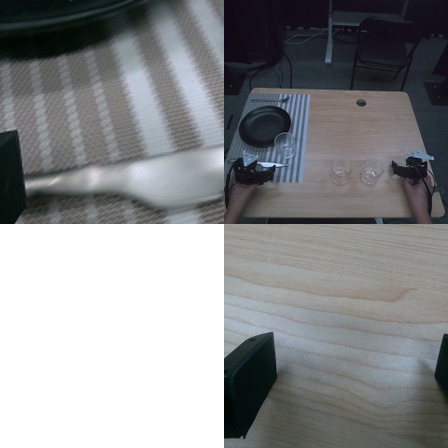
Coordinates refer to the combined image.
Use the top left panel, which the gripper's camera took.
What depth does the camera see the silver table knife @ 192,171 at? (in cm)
roughly 11.4 cm

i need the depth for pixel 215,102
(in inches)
roughly 5.3 in

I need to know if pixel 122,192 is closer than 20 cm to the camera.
yes

